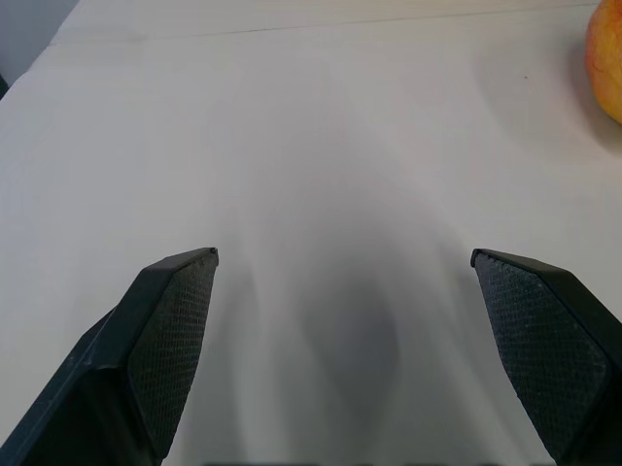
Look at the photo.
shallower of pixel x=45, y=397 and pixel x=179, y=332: pixel x=45, y=397
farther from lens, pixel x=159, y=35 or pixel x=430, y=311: pixel x=159, y=35
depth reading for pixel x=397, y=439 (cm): 10.0
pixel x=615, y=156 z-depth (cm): 16.4
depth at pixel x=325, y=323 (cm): 12.2
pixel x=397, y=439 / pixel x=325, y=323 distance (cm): 3.8
